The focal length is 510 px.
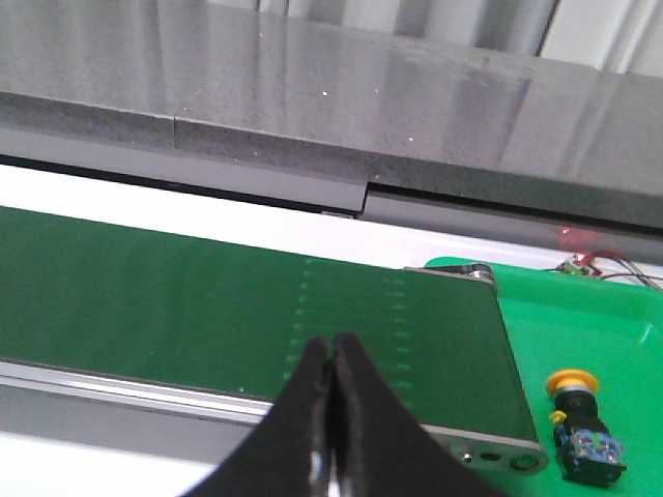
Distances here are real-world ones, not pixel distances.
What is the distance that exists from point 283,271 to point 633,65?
100.6 centimetres

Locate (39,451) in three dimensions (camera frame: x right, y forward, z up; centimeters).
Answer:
(-18.4, 32.8, -13.8)

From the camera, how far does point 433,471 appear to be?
65mm

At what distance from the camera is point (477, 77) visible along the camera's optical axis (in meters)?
0.855

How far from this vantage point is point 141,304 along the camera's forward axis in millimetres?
350

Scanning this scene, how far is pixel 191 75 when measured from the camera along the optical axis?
66.5 cm

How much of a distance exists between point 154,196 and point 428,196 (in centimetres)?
31.6

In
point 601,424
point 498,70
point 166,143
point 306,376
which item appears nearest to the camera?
point 306,376

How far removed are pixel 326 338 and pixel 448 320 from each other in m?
0.095

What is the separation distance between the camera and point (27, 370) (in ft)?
0.983

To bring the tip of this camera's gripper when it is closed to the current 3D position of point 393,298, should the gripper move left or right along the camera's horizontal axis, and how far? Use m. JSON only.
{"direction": "right", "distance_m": 0.046}

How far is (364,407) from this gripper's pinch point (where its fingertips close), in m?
0.035

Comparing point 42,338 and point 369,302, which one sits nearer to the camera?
point 42,338

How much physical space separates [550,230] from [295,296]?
36.8cm

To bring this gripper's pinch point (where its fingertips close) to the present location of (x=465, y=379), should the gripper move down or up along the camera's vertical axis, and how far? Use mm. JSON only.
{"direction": "down", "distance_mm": 61}

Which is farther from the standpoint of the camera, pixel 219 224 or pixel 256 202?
pixel 256 202

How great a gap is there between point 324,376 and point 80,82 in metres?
0.611

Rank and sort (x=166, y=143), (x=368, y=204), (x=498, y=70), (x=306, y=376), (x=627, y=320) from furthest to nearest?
(x=498, y=70) > (x=368, y=204) > (x=166, y=143) > (x=627, y=320) > (x=306, y=376)

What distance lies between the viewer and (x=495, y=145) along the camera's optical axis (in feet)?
2.003

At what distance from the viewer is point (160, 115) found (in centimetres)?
54.9

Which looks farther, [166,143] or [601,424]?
[166,143]

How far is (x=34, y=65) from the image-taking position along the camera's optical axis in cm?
61.4

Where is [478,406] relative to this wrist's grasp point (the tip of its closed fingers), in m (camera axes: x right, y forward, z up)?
(0.089, 0.199, -0.072)

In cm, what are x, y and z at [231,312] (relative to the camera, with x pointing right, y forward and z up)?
(-6.7, 35.6, -5.3)

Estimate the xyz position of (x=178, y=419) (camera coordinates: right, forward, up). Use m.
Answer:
(-0.105, 0.361, -0.129)

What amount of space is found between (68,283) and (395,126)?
0.404m

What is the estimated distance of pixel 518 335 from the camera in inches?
18.64
